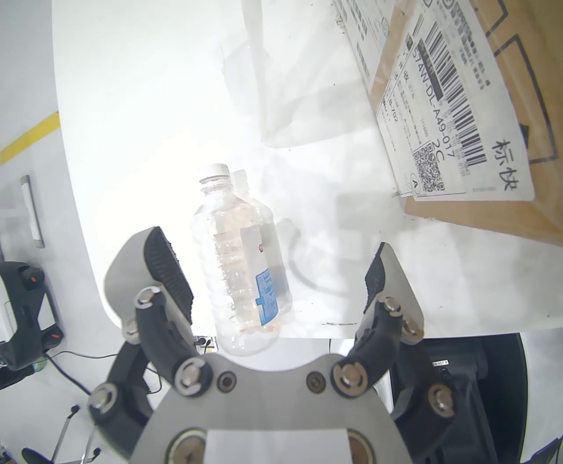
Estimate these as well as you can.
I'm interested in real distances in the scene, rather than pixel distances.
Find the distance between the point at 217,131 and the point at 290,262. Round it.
16 centimeters
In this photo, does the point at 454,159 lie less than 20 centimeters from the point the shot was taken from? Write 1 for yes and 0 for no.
1
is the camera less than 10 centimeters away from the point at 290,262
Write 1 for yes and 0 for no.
0
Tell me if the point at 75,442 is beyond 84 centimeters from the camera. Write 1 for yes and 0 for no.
1
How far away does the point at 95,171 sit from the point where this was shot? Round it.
28 centimeters
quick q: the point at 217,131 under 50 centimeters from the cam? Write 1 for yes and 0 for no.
1
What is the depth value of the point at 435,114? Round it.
9 centimeters
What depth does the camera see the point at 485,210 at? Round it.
8 centimeters
